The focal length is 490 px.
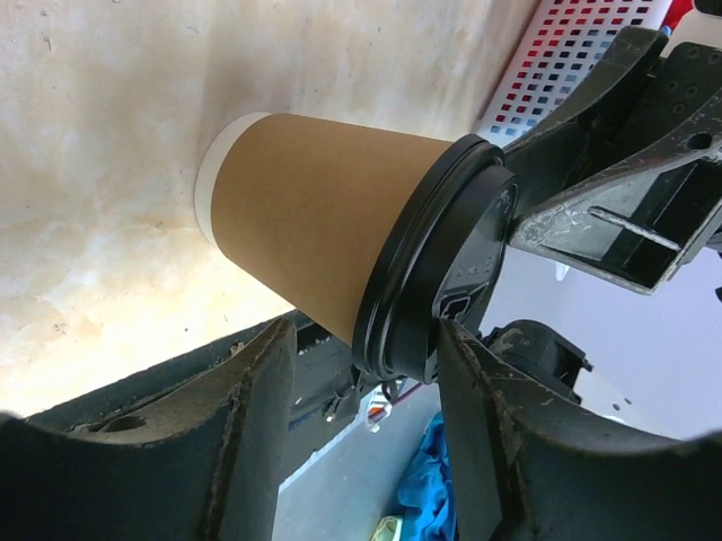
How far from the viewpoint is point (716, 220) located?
0.672 ft

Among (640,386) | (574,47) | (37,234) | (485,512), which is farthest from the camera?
(640,386)

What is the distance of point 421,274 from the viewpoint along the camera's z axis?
0.14 m

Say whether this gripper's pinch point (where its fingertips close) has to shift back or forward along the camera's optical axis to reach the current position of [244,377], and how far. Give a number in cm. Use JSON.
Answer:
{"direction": "back", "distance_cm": 5.1}

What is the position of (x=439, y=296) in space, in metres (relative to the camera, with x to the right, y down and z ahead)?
(0.023, 0.008, 0.142)

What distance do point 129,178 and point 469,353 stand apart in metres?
0.12

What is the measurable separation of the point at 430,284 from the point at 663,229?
130 millimetres

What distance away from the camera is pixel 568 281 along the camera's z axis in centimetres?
69.5

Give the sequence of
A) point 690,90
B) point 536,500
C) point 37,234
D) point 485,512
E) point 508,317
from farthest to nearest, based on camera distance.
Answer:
1. point 508,317
2. point 690,90
3. point 37,234
4. point 485,512
5. point 536,500

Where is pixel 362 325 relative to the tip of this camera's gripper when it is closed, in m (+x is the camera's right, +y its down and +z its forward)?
(-0.001, -0.003, -0.003)

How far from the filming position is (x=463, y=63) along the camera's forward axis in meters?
0.35

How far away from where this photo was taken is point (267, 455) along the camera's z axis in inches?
4.09

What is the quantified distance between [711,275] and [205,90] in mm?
658

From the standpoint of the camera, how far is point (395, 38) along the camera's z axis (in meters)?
0.26

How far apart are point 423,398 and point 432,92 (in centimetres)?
45.0

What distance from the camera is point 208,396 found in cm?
8.9

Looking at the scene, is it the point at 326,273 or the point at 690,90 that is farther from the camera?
the point at 690,90

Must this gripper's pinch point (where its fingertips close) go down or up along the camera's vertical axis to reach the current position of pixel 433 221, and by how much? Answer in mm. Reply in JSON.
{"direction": "up", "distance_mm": 33}

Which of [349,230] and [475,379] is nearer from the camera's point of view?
[475,379]

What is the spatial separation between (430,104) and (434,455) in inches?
23.91

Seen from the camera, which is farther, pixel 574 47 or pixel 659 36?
pixel 574 47

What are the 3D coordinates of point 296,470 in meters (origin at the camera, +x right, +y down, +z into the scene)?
(-0.049, 0.151, 0.367)

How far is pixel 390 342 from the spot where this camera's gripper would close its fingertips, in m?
0.008

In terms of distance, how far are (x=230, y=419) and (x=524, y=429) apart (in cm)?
4.5

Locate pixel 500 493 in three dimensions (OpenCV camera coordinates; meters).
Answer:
(0.023, 0.036, 0.078)

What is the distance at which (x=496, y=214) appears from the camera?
15.9cm

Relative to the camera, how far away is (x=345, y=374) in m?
0.38
